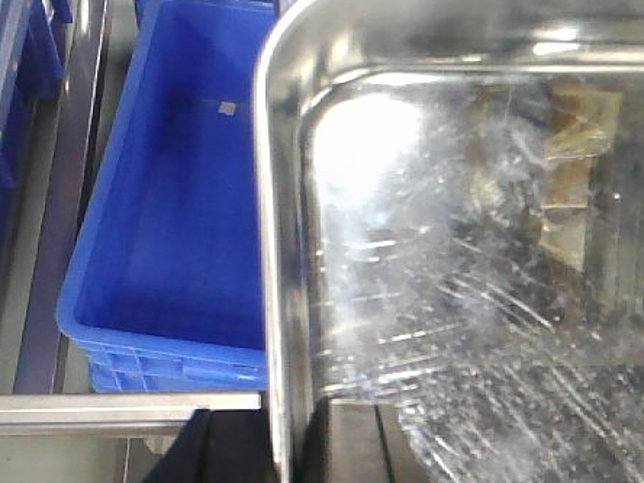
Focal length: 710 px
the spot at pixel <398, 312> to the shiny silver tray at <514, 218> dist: 4.1cm
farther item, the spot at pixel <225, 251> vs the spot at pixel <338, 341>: The spot at pixel <225, 251>
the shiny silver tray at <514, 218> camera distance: 18.6cm
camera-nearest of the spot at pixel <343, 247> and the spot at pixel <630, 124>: The spot at pixel <343, 247>
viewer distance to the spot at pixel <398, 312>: 17.1cm
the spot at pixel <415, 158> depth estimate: 18.7cm
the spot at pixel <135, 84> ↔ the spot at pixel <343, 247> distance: 60.5cm
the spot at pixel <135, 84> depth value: 72.5cm
